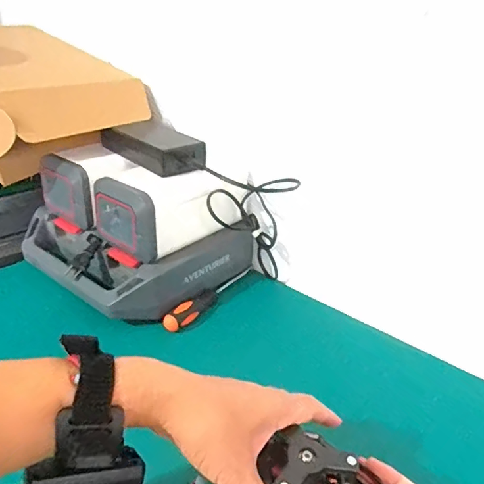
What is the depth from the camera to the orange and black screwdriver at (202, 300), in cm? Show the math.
Edges: (166, 330), (249, 268)
Physical span parallel to the image plane: about 14.3 cm
Apparent span = sqrt((249 - 166)^2 + (330 - 268)^2) = 104 px
Focal length: about 460 px
Distance from the camera = focal length * physical span / apparent span = 460 * 14.3 / 104 = 63.2 cm
